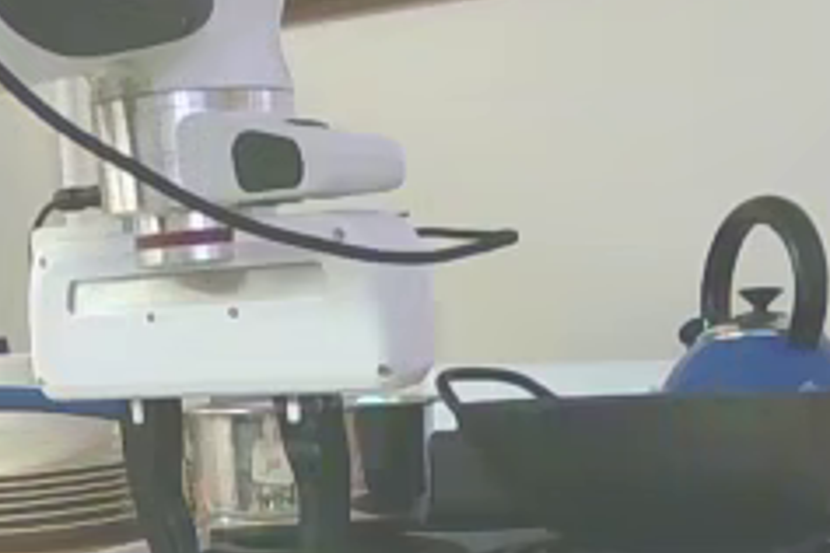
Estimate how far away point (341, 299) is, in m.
0.55
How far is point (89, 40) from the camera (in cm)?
49.2
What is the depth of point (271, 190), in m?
0.54
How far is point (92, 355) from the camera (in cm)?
62.4
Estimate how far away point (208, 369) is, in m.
0.59
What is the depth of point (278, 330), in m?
0.57
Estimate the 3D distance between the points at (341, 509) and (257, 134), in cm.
16.1
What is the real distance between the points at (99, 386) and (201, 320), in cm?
6.8
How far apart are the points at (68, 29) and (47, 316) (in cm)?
17.8
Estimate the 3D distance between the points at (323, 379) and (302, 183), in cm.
8.0
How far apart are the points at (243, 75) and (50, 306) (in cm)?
14.8
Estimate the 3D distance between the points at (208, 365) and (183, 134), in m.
0.10
